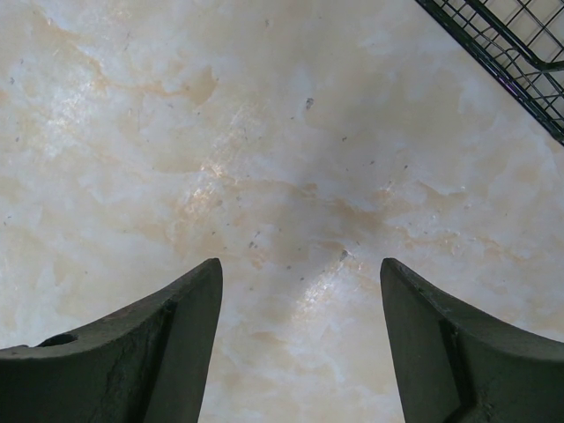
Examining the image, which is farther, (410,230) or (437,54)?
(410,230)

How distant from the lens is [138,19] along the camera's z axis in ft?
0.648

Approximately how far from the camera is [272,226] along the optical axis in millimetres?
214

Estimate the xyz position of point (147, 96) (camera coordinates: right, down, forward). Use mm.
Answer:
(-70, -60, 206)

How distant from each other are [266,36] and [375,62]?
0.185ft

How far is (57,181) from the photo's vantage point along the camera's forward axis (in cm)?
22.2

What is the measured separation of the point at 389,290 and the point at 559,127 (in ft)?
0.441

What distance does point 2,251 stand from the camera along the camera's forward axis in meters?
0.236

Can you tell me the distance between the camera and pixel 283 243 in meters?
0.216

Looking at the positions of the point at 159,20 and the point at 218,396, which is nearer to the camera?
the point at 159,20

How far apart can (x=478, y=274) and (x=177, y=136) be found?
18.4cm

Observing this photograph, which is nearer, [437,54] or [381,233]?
[437,54]

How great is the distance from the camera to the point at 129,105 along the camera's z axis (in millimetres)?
208

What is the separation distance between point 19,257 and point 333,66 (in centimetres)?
21.2

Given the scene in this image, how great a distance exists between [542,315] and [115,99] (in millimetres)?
267

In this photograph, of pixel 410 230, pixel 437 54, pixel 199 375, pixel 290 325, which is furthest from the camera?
pixel 290 325

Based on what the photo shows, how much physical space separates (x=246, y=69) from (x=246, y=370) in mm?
176

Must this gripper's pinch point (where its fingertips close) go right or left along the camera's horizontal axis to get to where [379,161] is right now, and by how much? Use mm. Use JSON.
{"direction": "right", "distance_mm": 44}

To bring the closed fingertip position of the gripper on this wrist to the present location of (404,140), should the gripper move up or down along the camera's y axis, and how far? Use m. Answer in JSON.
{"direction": "up", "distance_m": 0.059}

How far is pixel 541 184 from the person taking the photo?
193 millimetres

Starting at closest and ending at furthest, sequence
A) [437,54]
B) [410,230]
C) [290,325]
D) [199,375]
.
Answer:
[199,375] < [437,54] < [410,230] < [290,325]

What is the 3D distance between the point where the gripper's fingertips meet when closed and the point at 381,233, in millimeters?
77

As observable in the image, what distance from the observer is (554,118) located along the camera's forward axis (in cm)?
18.2

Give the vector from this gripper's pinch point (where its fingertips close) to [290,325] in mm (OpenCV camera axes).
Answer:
(-2, 46, 78)

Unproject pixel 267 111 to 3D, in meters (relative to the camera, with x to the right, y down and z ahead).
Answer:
(-0.007, -0.052, 0.200)

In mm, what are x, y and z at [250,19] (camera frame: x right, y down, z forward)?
(-15, -96, 191)

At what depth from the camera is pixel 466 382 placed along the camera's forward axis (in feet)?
0.223
